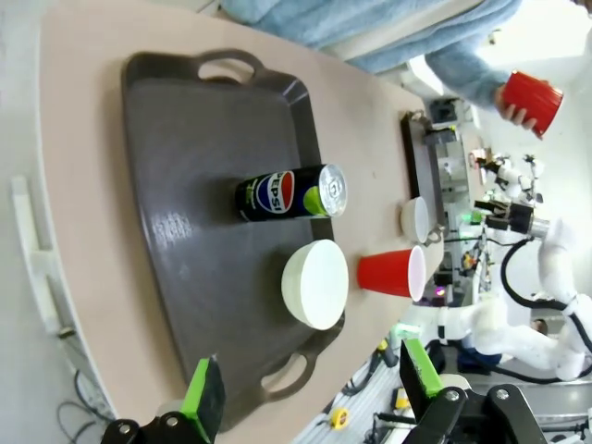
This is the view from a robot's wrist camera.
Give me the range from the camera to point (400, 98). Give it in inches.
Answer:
35.4
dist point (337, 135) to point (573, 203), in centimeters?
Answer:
501.7
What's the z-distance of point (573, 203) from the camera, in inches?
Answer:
144.0
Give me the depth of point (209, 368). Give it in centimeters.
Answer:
13.0
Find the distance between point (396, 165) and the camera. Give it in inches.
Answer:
32.1
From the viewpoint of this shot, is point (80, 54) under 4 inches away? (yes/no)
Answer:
No.
